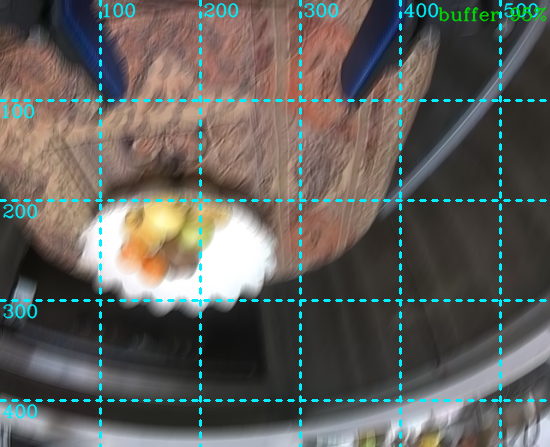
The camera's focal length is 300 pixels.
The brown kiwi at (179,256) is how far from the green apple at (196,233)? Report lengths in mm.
around 56mm
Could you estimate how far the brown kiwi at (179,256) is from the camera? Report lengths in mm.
around 425mm
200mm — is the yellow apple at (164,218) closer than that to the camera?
no
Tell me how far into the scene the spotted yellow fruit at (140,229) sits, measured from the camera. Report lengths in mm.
around 378mm
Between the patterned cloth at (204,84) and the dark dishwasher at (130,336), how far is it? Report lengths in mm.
around 520mm
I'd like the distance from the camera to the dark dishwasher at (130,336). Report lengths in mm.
around 551mm
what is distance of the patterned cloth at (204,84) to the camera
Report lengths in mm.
around 281mm
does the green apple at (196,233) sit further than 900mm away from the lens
no
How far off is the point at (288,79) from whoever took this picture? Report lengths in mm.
around 292mm
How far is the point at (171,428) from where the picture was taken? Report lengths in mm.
around 478mm
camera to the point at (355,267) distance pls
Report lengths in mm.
around 625mm
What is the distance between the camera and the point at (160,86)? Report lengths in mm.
around 274mm
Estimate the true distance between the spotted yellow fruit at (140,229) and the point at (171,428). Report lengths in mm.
around 417mm
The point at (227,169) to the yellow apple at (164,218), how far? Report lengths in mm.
around 101mm
